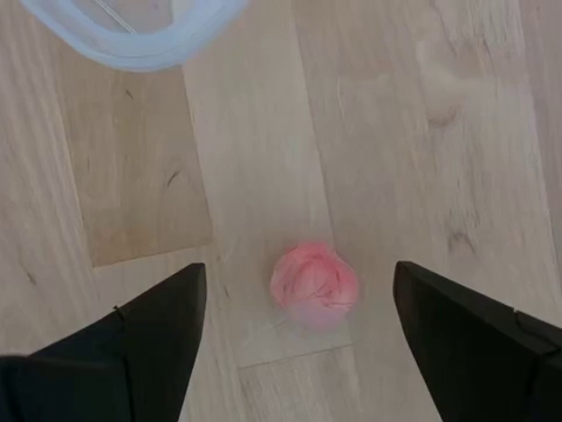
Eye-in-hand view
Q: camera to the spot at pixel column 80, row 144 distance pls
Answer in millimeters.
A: 140
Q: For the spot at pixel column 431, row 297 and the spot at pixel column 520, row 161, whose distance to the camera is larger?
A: spot at pixel column 520, row 161
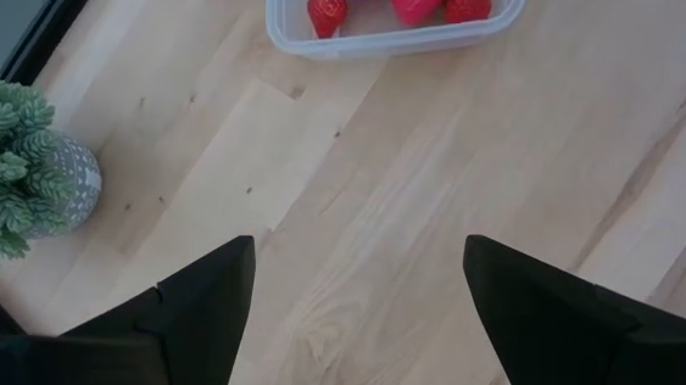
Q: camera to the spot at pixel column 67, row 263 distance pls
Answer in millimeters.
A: 348
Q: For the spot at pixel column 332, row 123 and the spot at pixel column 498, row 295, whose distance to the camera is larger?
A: spot at pixel column 332, row 123
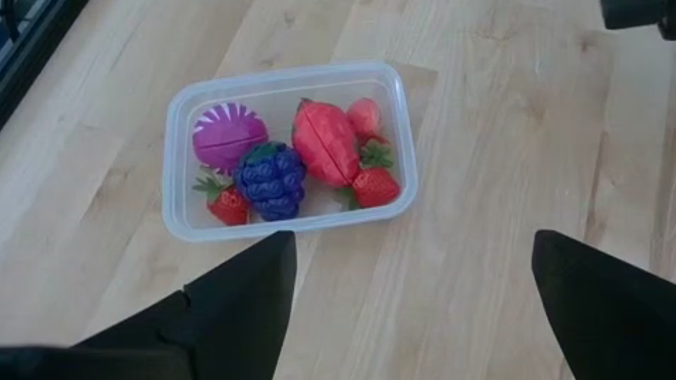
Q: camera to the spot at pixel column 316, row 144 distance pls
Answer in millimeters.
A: 329
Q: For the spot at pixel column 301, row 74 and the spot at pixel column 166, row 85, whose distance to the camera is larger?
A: spot at pixel column 166, row 85
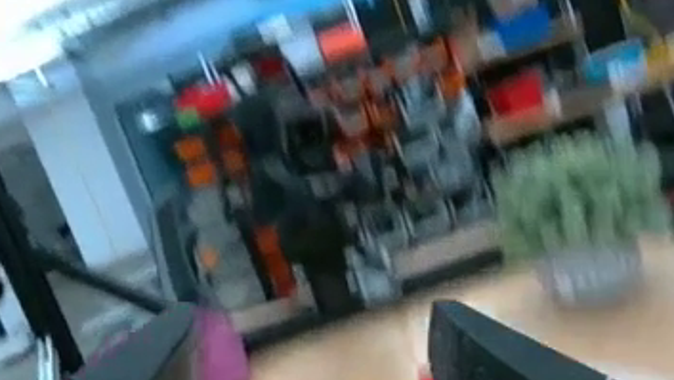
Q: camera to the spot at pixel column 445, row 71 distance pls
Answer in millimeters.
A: 2360
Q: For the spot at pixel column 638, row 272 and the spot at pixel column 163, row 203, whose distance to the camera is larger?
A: spot at pixel column 163, row 203
